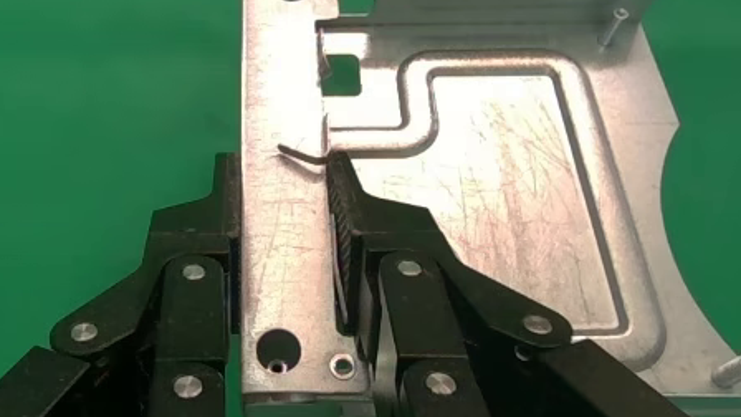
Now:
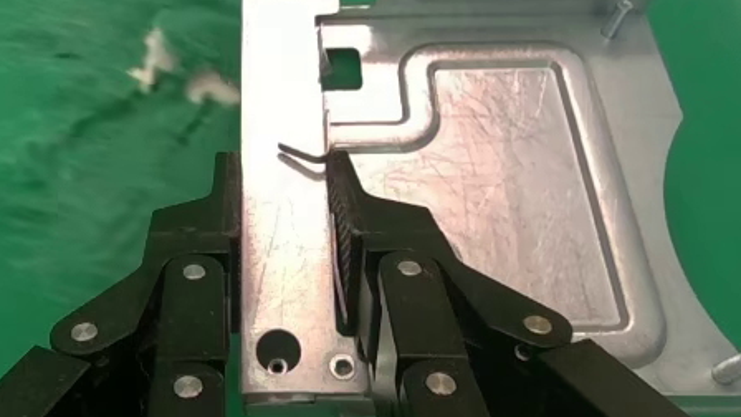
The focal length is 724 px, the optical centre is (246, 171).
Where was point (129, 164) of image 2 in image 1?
hidden
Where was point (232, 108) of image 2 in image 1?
hidden
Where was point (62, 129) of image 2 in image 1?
hidden
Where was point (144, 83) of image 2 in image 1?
hidden
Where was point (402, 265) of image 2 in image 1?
on the gripper
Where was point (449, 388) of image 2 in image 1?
on the gripper
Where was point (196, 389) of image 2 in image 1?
on the gripper
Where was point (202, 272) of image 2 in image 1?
on the gripper
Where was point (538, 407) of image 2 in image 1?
on the gripper
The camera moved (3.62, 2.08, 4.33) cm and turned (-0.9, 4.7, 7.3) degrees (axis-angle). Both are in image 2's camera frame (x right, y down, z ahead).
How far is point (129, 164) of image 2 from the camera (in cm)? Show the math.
In image 1: hidden, so can't triangulate
Estimated depth: about 18.6 cm
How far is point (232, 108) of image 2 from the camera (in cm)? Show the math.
In image 1: hidden, so can't triangulate
Estimated depth: about 19.7 cm
